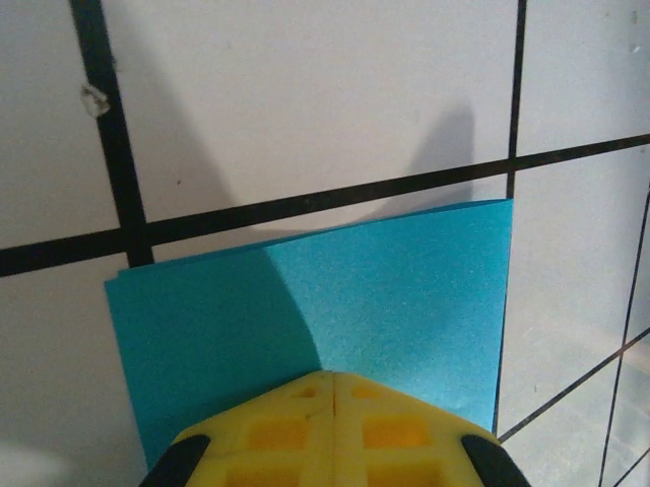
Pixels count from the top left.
Of the point at 100,292 and the point at 408,356, which one is farther from the camera? Reply in plain English. Of the point at 408,356 and the point at 100,292, the more remote from the camera is the point at 408,356.
Would the point at 129,228 be farther from the viewpoint than the point at 495,164? (Y/N) N.
Roughly how far is the point at 408,356 from the point at 624,339 in the actual scene? Reply in plain English. Going straight from the point at 408,356 to the point at 624,339 covers 15.3cm.
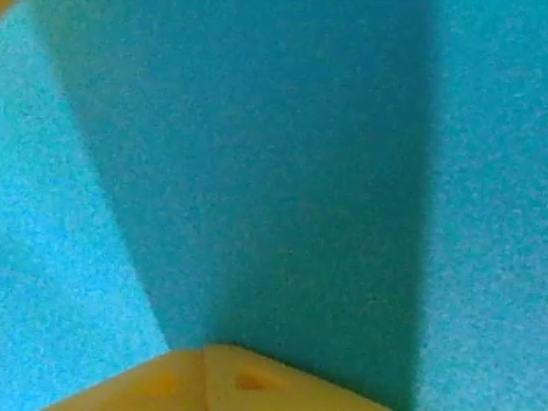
Roughly how far is the point at 325,362 from the point at 324,48 in the actual scene? Reply in plain English. Going straight from the point at 325,362 to the point at 324,48 covers 3.8cm.
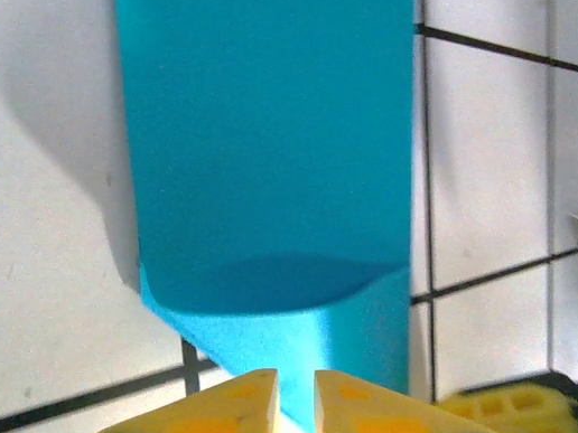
Roughly how far is the point at 227,270 from the point at 257,141 in the actual scene? Reply in plain English. Going straight from the point at 227,270 to the point at 257,141 covers 3.6cm.
